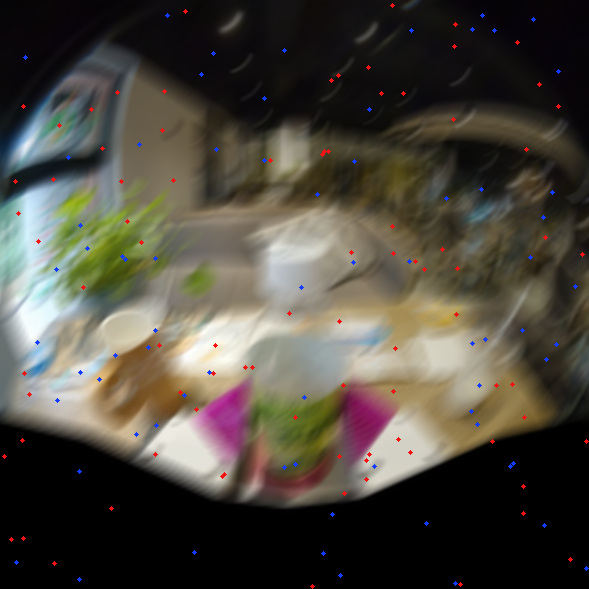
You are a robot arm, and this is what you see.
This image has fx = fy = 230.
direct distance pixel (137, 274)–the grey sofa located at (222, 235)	38.6 inches
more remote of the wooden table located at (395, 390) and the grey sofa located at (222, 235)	the grey sofa
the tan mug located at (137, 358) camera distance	6.8 inches
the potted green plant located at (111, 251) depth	11.0 inches
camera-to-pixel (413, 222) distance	92.3 inches
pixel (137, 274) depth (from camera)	13.8 inches
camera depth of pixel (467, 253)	78.8 inches
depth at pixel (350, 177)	214.0 inches
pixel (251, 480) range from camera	6.7 inches
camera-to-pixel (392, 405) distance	10.1 inches
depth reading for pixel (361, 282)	42.6 inches
